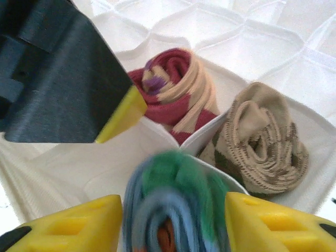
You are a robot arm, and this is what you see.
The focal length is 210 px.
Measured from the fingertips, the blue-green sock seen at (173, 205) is 1.6cm away.
